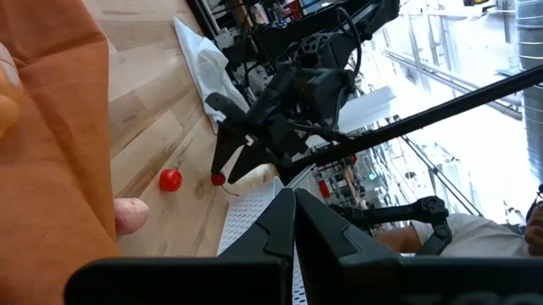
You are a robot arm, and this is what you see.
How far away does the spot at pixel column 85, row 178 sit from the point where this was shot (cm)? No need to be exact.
19
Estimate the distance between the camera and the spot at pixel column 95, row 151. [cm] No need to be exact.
20
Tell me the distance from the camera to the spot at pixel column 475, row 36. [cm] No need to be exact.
312
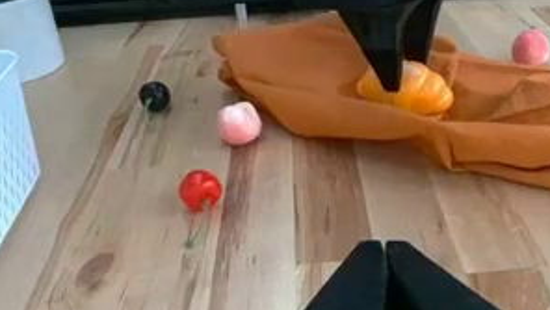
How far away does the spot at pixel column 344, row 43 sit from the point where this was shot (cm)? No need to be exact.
50
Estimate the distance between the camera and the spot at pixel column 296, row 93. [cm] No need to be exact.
44
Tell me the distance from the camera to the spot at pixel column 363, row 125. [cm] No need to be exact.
40
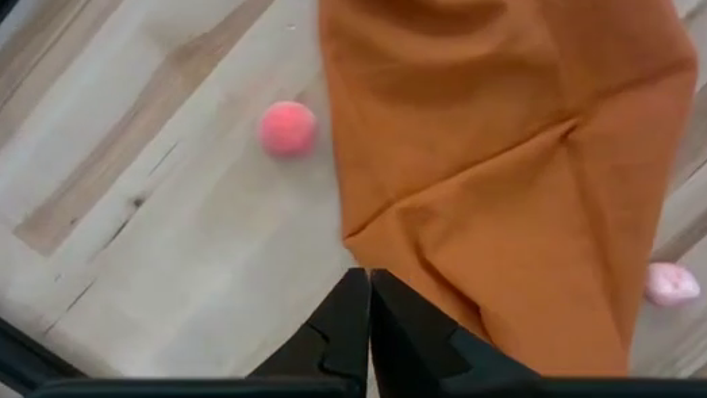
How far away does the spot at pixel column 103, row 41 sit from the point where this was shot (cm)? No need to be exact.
24
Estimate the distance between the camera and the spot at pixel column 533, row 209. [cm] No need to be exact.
27
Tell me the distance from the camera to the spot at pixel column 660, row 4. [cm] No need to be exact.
23
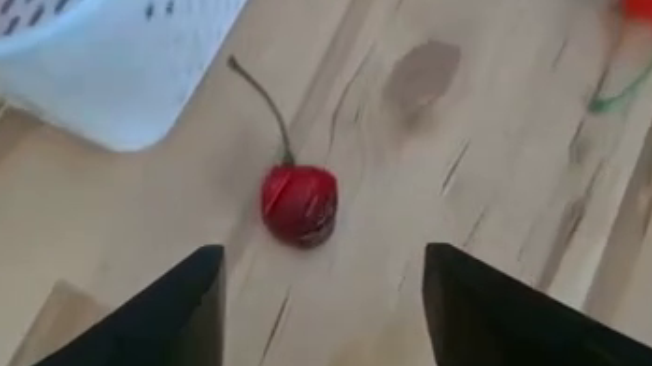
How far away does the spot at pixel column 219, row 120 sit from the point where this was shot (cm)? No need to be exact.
19
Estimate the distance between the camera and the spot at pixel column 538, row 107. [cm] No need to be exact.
19
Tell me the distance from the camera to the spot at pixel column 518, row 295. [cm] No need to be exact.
9
